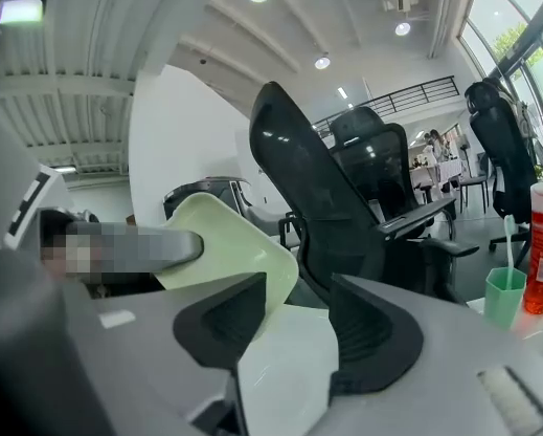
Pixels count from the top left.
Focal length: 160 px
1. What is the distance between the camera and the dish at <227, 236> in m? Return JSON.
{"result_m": 0.14}
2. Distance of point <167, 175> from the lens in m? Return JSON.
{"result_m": 1.47}
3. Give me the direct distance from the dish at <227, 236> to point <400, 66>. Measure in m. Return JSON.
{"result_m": 6.78}
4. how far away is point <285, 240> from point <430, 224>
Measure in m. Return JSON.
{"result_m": 0.99}
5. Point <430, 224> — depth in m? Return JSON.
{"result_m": 0.70}
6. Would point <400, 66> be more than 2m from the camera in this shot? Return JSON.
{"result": true}
